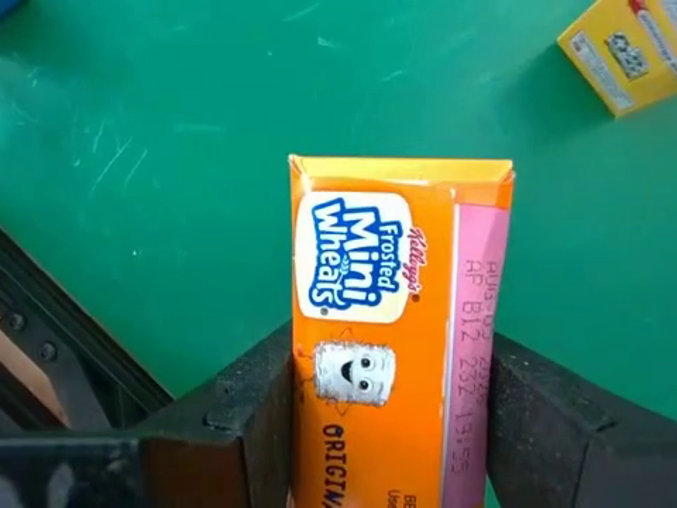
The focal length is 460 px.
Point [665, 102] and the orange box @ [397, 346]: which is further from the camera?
Point [665, 102] is farther.
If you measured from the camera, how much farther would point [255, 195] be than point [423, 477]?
Estimated 13.0 centimeters.
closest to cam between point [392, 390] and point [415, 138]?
Point [392, 390] is closer to the camera.
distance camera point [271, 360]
Somewhere near 8.1 centimeters.
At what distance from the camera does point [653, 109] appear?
19.6 centimeters, roughly.
